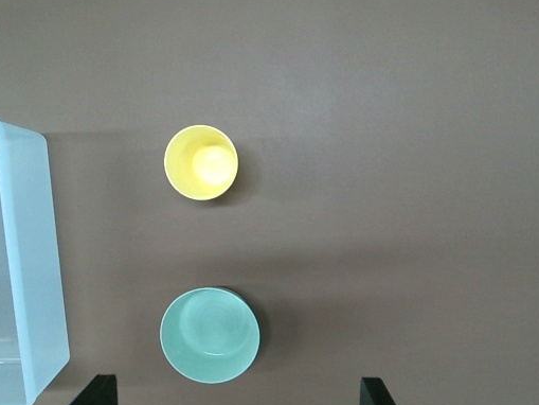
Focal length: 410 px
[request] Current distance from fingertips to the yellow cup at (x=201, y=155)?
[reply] About 37.2 cm straight-line.
